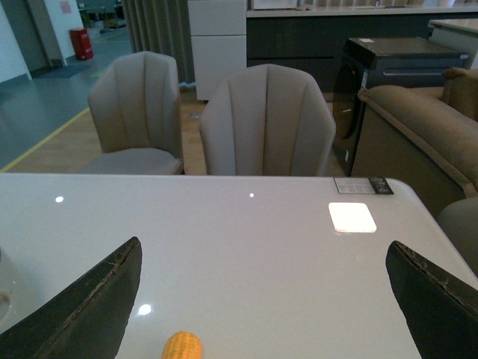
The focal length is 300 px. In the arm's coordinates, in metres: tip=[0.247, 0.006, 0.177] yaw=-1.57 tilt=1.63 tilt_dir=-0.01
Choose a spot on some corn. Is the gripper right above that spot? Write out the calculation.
Corn: at (183, 346)
Spot straight below the gripper: below the image
Gap right in the image ≈ -0.085 m
Gap up in the image ≈ 0.161 m
Image right, in the arm's axes = (cos(yaw), sin(yaw)) = (cos(-1.57), sin(-1.57)) = (0.001, -1.000)
Image up, in the arm's axes = (-sin(yaw), cos(yaw)) = (1.000, 0.001)
Move = gap right · image right + gap up · image up = -0.085 · (0.001, -1.000) + 0.161 · (1.000, 0.001) = (0.161, 0.085) m
Goal = tip + move = (0.247, 0.006) + (0.161, 0.085) = (0.408, 0.091) m
Distance to move = √(0.161² + 0.085²) = 0.182 m
Lined up (within 0.02 m)? 0.182 ≥ 0.02, so no
